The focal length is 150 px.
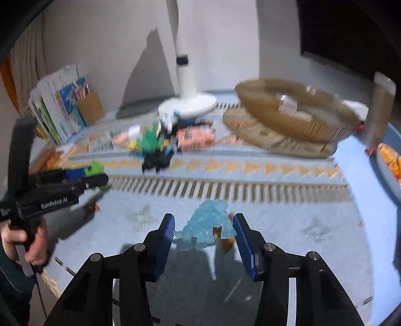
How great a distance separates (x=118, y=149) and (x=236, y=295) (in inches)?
12.61

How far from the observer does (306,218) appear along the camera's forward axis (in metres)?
0.140

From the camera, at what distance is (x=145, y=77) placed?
419 millimetres

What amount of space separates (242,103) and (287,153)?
11.2 centimetres

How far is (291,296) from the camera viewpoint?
89 mm

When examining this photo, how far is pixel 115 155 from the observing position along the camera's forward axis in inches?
10.75

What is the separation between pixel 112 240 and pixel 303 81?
58.5 cm

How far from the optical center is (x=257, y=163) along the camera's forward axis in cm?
20.9

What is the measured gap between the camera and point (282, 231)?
136 mm

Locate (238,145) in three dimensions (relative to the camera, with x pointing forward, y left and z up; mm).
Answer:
(243, -58, 53)

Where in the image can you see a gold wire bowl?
(293, 113)

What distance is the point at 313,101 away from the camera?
285mm

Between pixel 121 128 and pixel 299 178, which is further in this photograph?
pixel 121 128

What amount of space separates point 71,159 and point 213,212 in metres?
0.416

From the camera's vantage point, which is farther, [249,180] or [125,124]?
[125,124]

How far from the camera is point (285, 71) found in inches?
12.88

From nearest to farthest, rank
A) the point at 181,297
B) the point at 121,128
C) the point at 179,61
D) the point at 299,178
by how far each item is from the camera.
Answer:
1. the point at 181,297
2. the point at 299,178
3. the point at 179,61
4. the point at 121,128

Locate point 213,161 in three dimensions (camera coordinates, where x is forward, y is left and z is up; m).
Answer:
(0.222, -0.017, 0.023)
